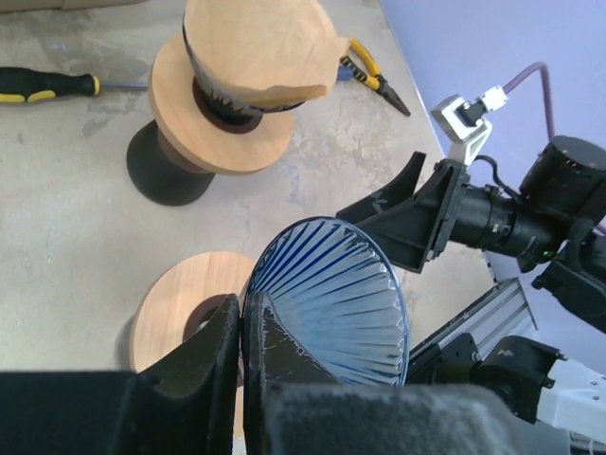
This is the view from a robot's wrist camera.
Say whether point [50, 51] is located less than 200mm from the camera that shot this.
No

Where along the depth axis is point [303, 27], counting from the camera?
260mm

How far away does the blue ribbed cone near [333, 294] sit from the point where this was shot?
180mm

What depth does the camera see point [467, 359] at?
617mm

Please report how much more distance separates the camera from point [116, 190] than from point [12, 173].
51mm

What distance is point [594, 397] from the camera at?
425mm

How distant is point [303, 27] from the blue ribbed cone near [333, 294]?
176mm

